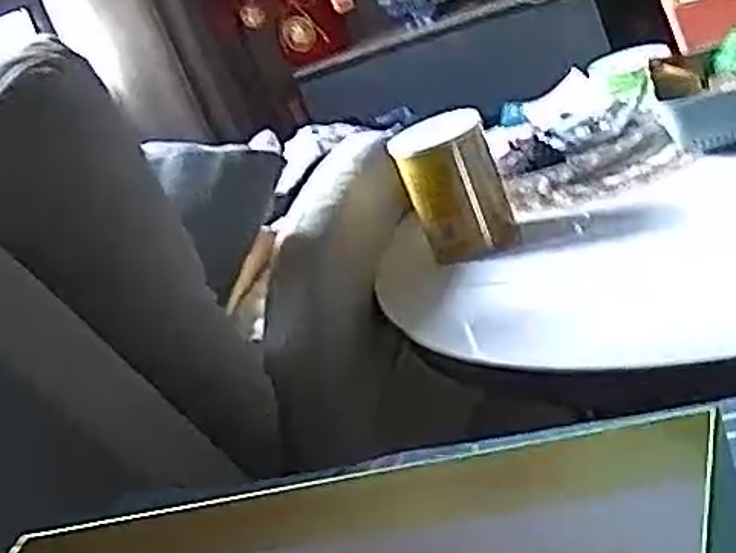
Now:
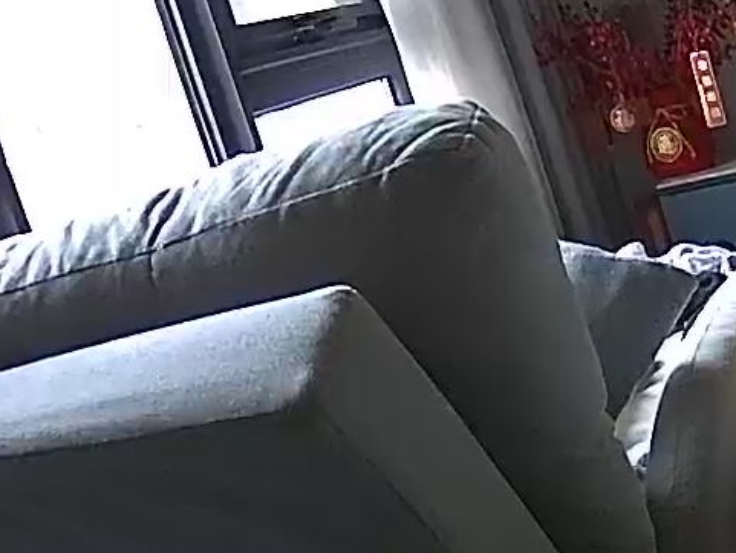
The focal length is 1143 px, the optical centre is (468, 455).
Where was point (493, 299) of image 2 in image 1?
[87, 204]
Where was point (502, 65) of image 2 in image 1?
out of view
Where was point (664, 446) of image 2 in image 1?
[276, 311]
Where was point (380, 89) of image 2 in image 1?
[19, 19]
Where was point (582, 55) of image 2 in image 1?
out of view
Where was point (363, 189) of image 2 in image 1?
out of view
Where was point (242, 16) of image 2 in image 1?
out of view
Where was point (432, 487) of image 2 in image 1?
[52, 372]
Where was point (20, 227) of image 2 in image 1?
out of view
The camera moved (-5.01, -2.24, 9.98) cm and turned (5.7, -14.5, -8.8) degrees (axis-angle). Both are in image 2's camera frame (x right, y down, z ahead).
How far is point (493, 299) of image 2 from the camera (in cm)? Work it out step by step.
Match in image 1: (87, 204)
Lens distortion: too large to triangulate
Estimated depth ≈ 58.9 cm
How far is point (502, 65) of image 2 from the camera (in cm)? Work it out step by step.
Match in image 1: out of view, so can't triangulate
Estimated depth ≈ 222.4 cm
